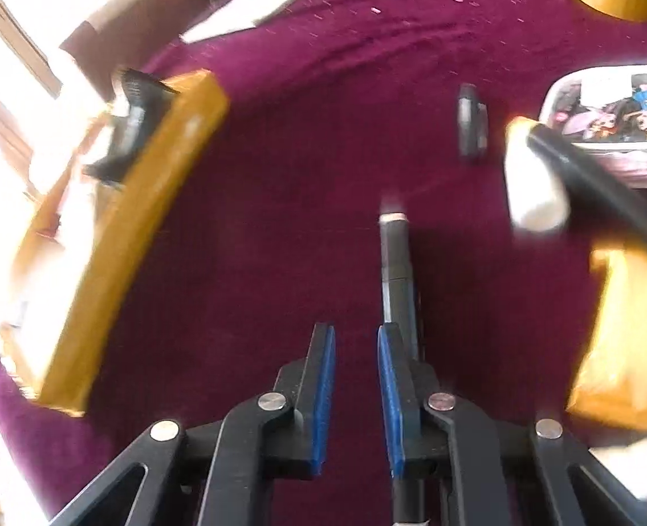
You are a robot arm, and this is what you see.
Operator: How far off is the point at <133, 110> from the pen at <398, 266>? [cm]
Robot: about 26.3 cm
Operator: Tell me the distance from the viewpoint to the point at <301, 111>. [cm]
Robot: about 25.5 cm
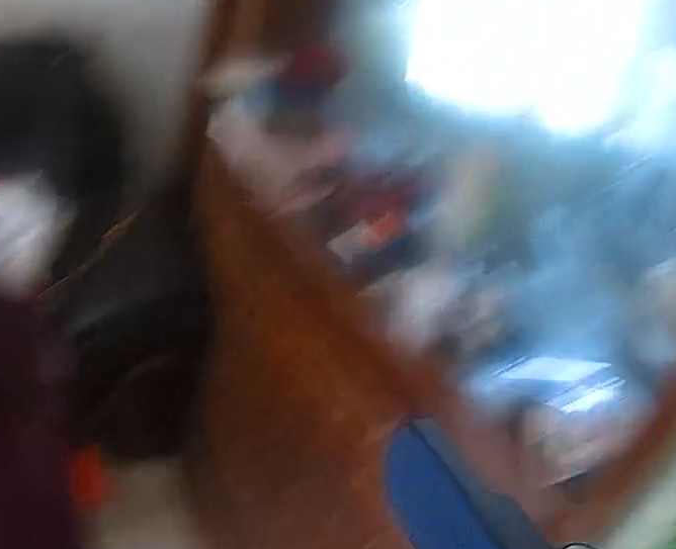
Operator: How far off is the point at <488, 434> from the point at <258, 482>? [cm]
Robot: about 61.7 cm
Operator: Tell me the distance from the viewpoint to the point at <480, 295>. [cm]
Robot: about 97.1 cm
